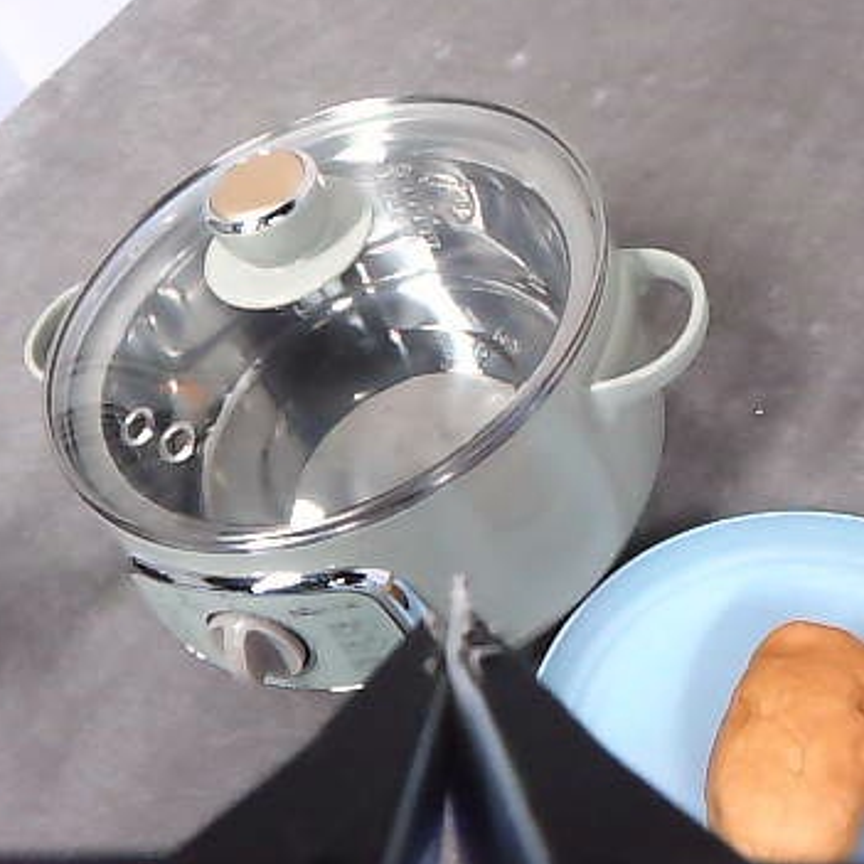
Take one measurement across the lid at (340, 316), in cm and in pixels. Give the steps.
True size: about 23.5 cm
Endpoints: (62, 456), (595, 189)
Apparent size = sqrt((595 - 62)^2 + (456 - 189)^2) = 596 px
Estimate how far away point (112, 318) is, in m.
0.49
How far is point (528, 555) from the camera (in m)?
0.42
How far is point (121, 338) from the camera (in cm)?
49.4
